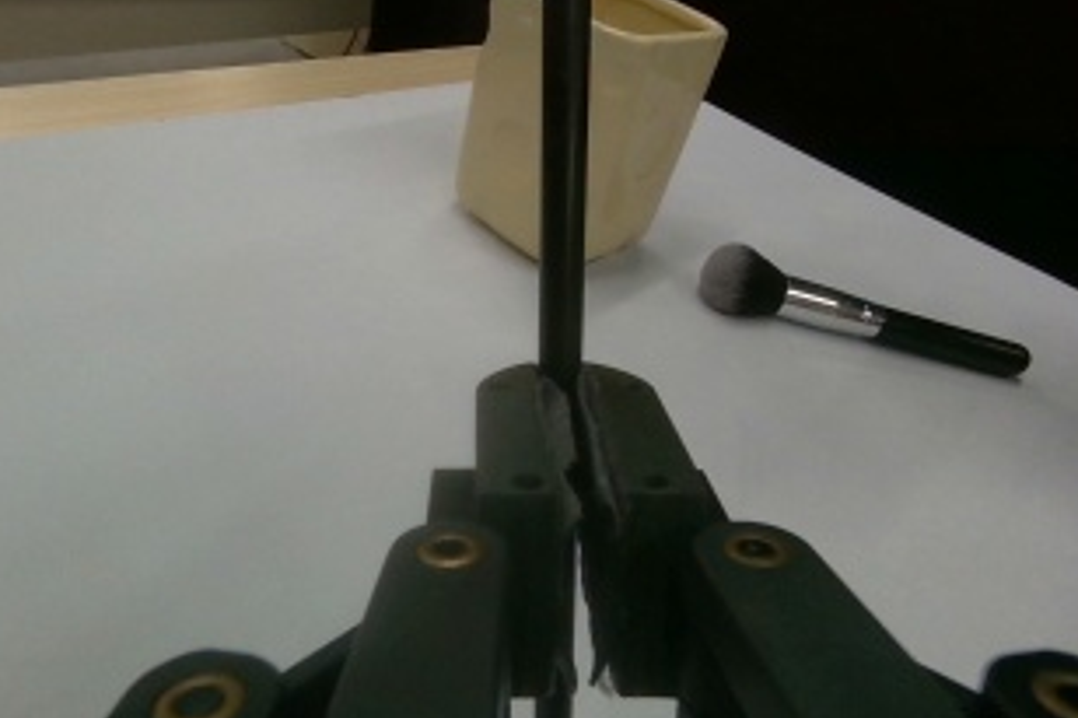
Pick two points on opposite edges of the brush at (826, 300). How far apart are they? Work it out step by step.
Actual size ≈ 15.9 cm
Edges: (705, 273), (1019, 345)
Size in pixels = √((1019 - 705)² + (345 - 273)²) = 322 px
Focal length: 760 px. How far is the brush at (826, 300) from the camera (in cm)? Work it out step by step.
Distance = focal length × actual size / size in pixels = 760 × 15.9 / 322 = 37.5 cm
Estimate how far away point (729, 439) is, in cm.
28.8
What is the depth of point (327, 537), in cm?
21.6
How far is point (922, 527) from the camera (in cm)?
27.4
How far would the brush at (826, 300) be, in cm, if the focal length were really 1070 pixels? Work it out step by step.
Distance = focal length × actual size / size in pixels = 1070 × 15.9 / 322 = 52.8 cm
